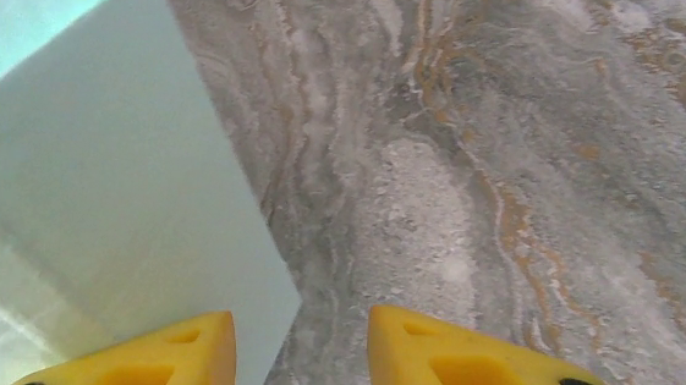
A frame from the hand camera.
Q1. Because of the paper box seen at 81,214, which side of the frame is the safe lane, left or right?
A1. Right

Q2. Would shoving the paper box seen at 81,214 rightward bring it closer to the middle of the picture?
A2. Yes

